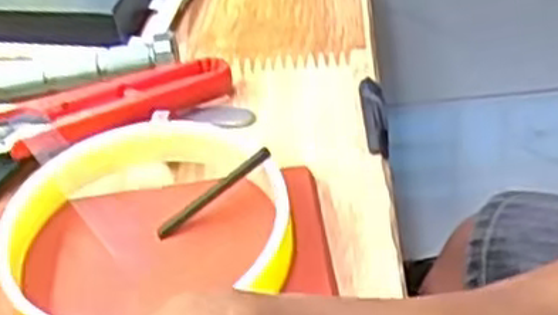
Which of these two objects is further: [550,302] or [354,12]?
[354,12]

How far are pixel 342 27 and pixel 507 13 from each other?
125.1 centimetres

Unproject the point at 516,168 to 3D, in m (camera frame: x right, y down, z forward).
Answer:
(0.382, 0.017, 1.496)

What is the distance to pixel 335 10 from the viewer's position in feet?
1.227

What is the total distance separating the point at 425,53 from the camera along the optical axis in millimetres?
1533

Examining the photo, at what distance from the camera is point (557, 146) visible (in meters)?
1.477

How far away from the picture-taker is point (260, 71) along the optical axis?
1.140ft

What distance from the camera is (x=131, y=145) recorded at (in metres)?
0.298

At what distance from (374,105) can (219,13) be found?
0.282ft

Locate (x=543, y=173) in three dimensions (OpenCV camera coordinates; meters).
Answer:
(0.432, 0.027, 1.516)

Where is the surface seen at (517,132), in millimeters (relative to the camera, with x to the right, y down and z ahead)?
(369, -38, 1435)

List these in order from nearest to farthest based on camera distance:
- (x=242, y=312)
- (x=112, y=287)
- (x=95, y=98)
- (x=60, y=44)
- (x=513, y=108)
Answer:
(x=242, y=312) → (x=112, y=287) → (x=95, y=98) → (x=60, y=44) → (x=513, y=108)

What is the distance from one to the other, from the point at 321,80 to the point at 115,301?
0.391 feet

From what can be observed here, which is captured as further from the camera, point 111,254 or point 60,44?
point 60,44

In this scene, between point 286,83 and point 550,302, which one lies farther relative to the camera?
point 286,83

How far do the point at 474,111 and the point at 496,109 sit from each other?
33mm

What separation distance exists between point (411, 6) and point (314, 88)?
1181 mm

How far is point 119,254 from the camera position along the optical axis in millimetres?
279

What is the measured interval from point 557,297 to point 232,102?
6.69 inches

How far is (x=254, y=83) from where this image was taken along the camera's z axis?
0.344 meters

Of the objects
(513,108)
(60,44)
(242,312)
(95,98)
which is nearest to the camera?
(242,312)

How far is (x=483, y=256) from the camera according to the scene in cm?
54.2

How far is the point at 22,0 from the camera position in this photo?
1.175ft
